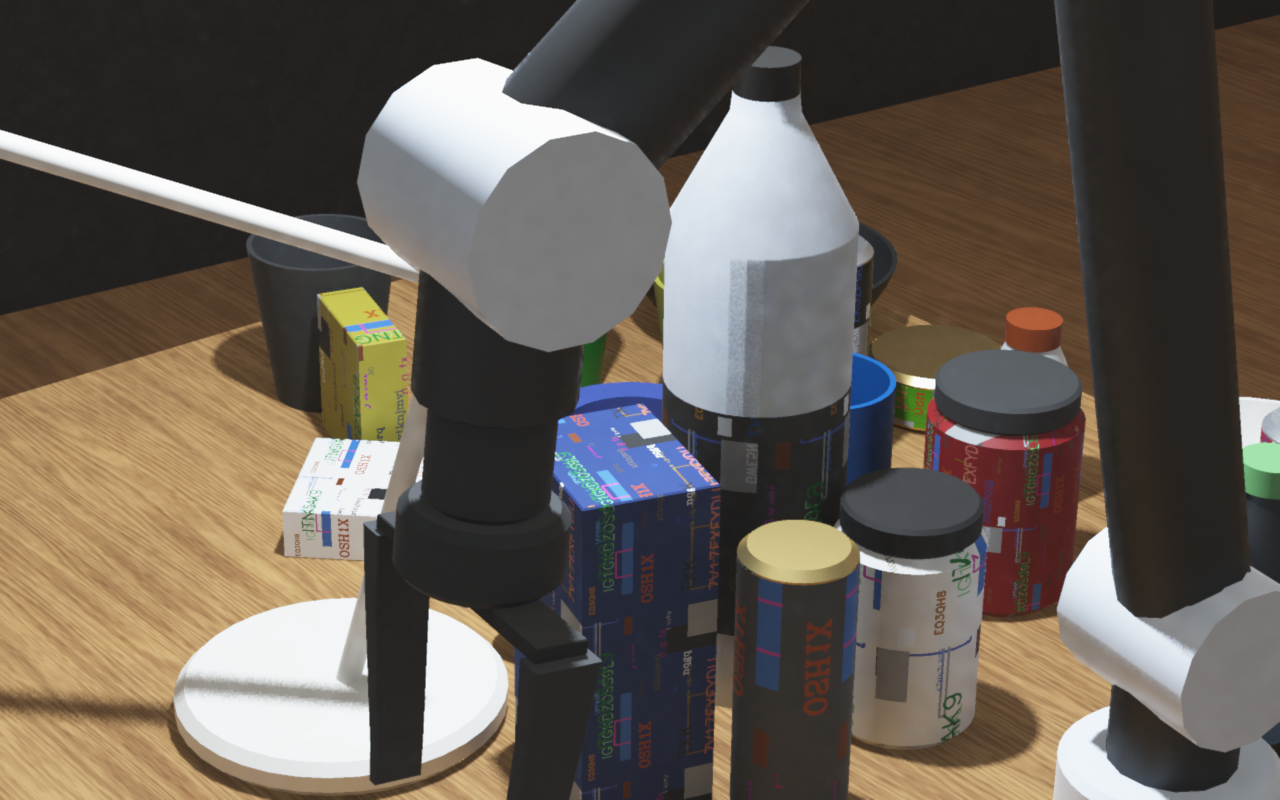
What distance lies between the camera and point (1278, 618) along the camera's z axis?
1.14m

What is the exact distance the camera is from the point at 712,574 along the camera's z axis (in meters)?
1.17

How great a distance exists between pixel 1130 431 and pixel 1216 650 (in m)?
0.10

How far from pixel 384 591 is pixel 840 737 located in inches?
10.55

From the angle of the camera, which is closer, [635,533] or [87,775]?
[635,533]

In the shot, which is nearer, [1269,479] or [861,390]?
[1269,479]

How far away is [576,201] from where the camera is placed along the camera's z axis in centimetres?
87.7

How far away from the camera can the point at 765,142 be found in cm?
120.2

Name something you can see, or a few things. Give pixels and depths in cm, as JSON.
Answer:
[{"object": "jar", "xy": [915, 604], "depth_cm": 123.0}, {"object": "box", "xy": [640, 603], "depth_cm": 116.3}]

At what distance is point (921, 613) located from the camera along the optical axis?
123.2 centimetres

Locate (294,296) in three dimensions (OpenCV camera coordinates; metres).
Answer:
(-0.196, -0.059, 1.545)

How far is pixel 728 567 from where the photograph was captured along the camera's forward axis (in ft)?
4.17

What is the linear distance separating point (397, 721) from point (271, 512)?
18.10 inches

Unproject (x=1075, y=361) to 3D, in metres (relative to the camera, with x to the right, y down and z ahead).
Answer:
(0.613, -0.054, 3.844)

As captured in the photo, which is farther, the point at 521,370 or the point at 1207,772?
the point at 1207,772

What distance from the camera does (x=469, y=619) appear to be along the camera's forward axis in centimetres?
137.5

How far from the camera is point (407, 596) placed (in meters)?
1.02

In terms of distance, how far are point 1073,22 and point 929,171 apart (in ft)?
11.56
